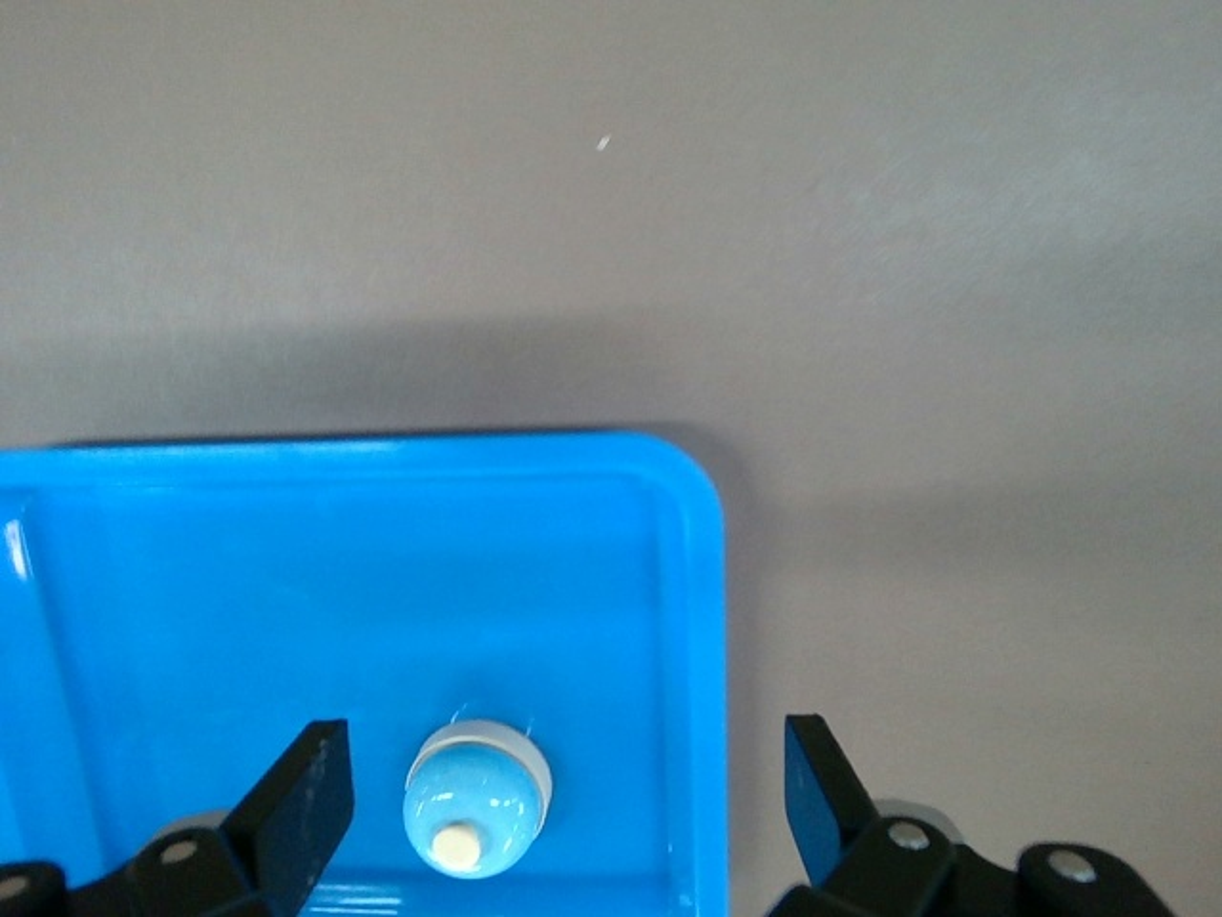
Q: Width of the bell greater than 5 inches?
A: No
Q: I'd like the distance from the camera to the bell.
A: Approximately 11.7 inches
